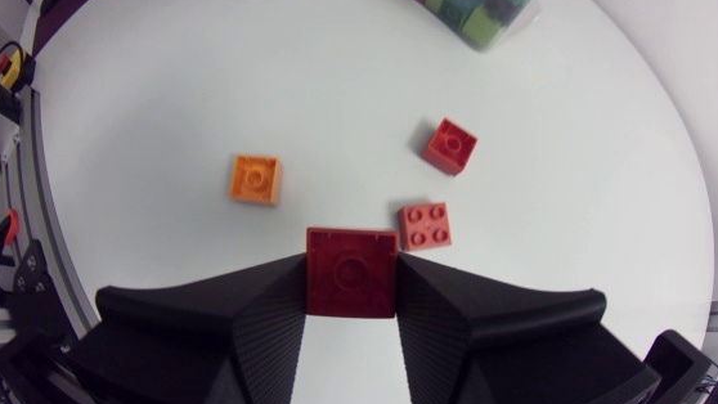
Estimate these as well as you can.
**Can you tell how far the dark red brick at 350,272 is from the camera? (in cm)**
Seen from the camera, the dark red brick at 350,272 lies at a depth of 10.2 cm.

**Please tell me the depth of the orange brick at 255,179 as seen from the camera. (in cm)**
In this image, the depth of the orange brick at 255,179 is roughly 20.0 cm.

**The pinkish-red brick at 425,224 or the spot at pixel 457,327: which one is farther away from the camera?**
Looking at the pinkish-red brick at 425,224 and the spot at pixel 457,327, the one further back is the pinkish-red brick at 425,224.

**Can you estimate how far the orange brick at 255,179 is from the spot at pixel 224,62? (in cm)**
The estimated distance from the orange brick at 255,179 to the spot at pixel 224,62 is 13.2 cm.

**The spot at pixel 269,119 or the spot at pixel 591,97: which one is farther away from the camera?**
Of the spot at pixel 269,119 and the spot at pixel 591,97, the more remote from the camera is the spot at pixel 591,97.

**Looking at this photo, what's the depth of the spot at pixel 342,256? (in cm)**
The depth of the spot at pixel 342,256 is 10.2 cm.

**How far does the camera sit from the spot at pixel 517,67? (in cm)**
From the viewpoint of this photo, the spot at pixel 517,67 is 25.8 cm away.

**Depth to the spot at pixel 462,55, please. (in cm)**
The depth of the spot at pixel 462,55 is 25.4 cm.

